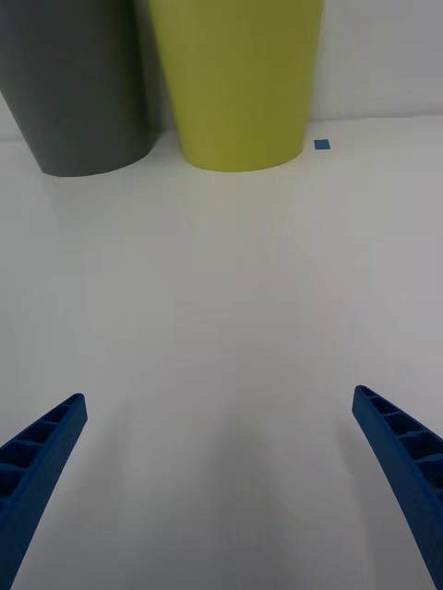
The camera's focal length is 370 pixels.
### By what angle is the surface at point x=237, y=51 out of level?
about 80 degrees

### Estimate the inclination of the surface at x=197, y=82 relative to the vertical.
about 8 degrees

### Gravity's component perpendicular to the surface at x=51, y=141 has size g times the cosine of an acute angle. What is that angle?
about 84 degrees

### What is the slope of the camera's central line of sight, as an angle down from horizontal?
about 40 degrees

